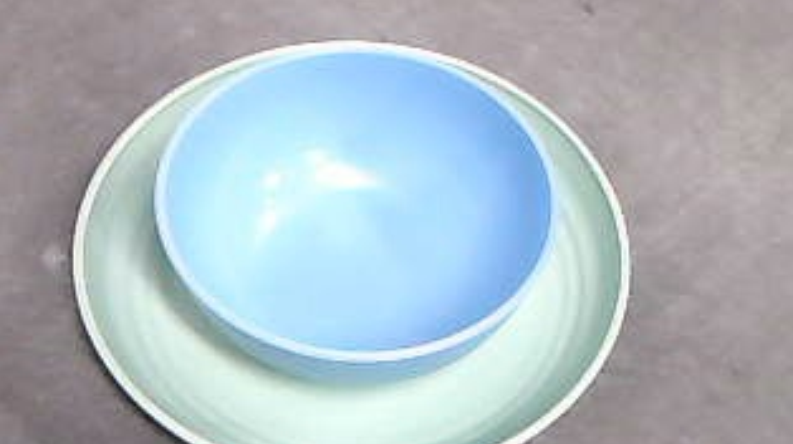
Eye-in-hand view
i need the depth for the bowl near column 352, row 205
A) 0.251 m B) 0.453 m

B)

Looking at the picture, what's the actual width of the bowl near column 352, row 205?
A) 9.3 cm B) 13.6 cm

B)

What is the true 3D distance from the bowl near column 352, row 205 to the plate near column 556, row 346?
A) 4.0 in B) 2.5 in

A)

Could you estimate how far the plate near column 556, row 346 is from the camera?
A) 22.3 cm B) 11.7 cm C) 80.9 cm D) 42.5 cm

D)

